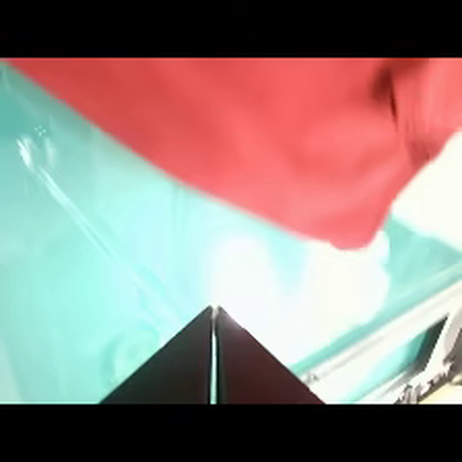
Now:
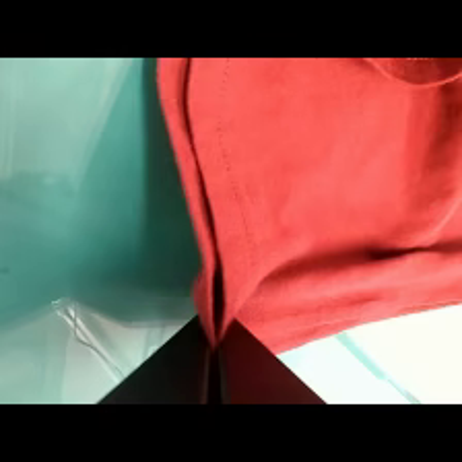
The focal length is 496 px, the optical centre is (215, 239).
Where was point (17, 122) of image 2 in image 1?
out of view
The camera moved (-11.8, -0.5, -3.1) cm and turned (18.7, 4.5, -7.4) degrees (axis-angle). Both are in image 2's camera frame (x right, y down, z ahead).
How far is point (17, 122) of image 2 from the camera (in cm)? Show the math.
Same point in image 1: out of view, so can't triangulate
Estimated depth: about 13.7 cm
